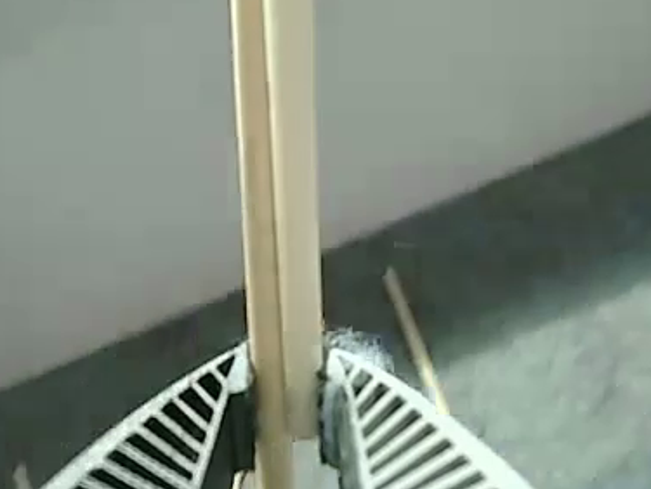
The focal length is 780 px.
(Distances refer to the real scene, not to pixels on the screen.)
### Work out how far pixel (177,130) is from pixel (398,319). A rough figure will do.
About 17 cm

### How far is pixel (445,345) from where the picture was taken? A rough figure will do.
About 45 cm

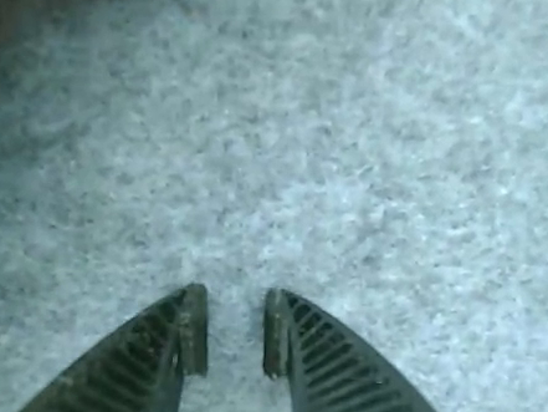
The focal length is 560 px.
### Work out how far pixel (70,116) is from pixel (218,79). A rough figure will do.
About 3 cm

### How far is pixel (105,95) from where the picture was taken? A rough figure will do.
About 12 cm

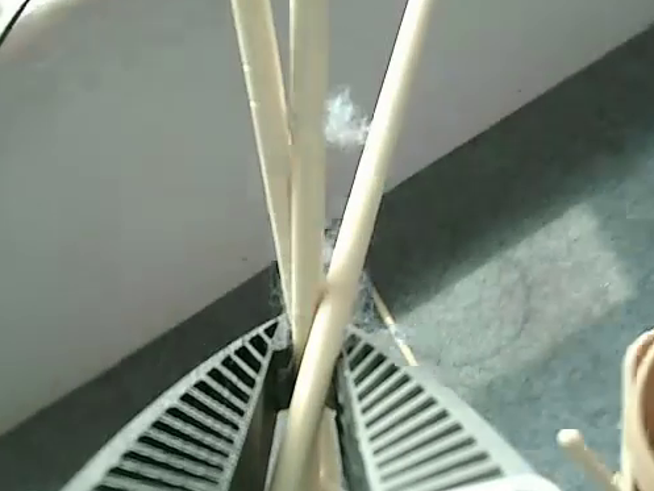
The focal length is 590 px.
### Work out how far pixel (209,452) is from pixel (154,244). A rough figure will do.
About 37 cm

### How far is pixel (209,452) from where the picture was taken? A rough figure will do.
About 9 cm

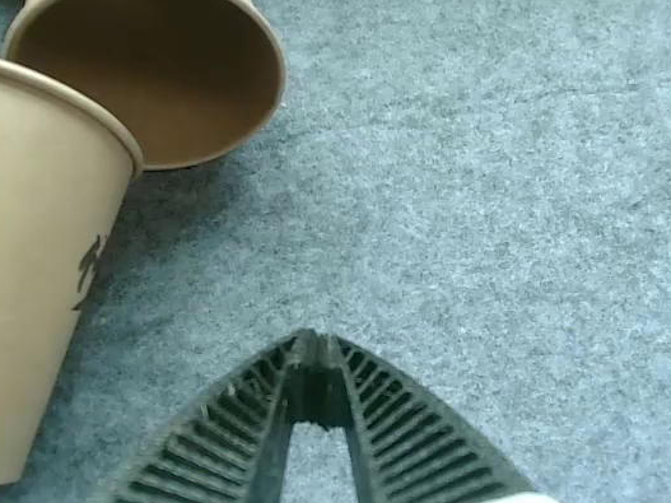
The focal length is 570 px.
### Work out how far pixel (74,439) is from pixel (609,56). A rough figure will do.
About 24 cm

### How far is pixel (611,177) from where the picture was taken? A rough figure will do.
About 21 cm

